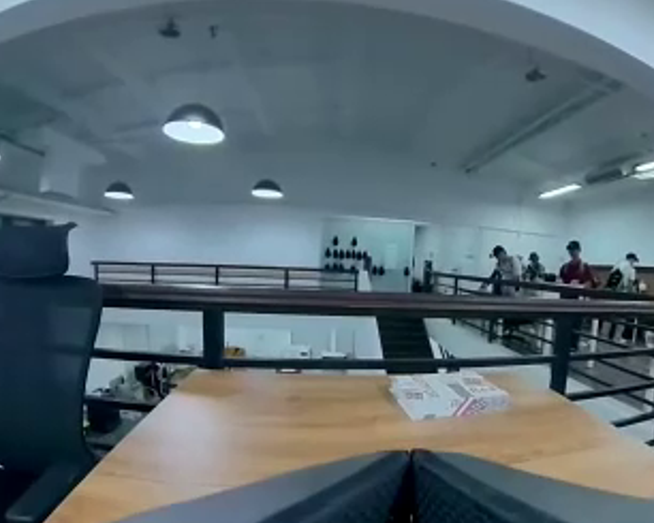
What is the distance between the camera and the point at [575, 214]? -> ~5.57 meters
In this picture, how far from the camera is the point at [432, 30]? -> ~3.30 meters
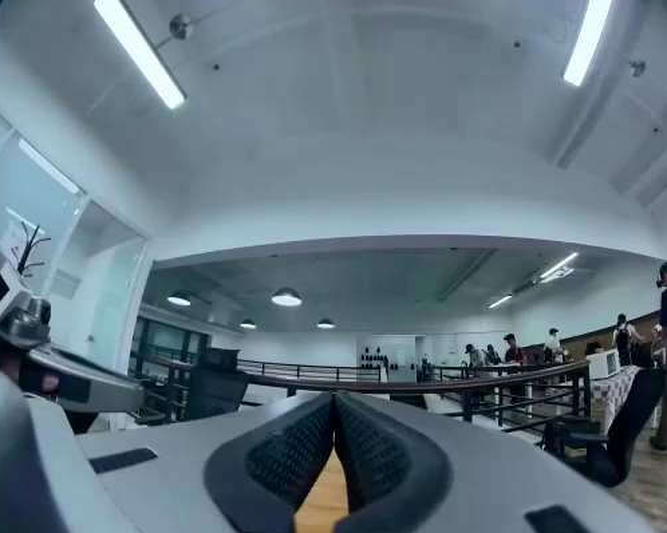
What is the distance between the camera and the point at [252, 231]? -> ~2.32 meters
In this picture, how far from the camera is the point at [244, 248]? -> ~2.25 meters
